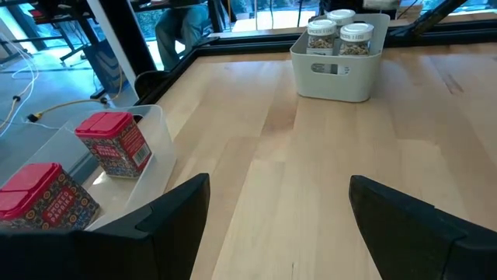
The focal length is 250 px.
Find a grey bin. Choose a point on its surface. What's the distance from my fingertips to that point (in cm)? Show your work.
Where the fingertips would meet: at (274, 186), depth ≈ 11.0 cm
Grey bin: at (327, 85), depth ≈ 40.5 cm
Forward = object depth − fingertip depth = 40.5 − 11.0 = 29.5 cm
Right of the fingertips ≈ 11.3 cm
Down from the fingertips ≈ -11.1 cm
Straight-line distance = √(forward² + right² + down²) = √(29.5² + 11.3² + (-11.1)²) = 33.5 cm
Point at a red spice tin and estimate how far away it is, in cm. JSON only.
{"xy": [45, 202], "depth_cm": 25.0}
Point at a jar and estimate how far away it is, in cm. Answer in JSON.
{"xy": [356, 34], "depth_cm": 34.5}
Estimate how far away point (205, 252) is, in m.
0.257
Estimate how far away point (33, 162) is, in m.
0.296
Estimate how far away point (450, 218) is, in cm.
6.7
